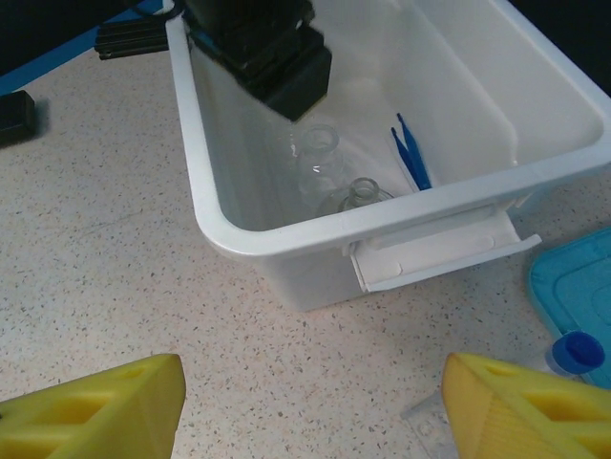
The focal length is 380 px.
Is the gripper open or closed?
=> The gripper is open, with its two yellow fingers spread apart.
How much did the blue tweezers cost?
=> Can't tell from the photo
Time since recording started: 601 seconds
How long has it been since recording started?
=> It has been 601 seconds since recording started.
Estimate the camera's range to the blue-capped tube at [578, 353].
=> 150 mm.
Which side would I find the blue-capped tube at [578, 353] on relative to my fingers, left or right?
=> Right.
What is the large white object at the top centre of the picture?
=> A white plastic bin
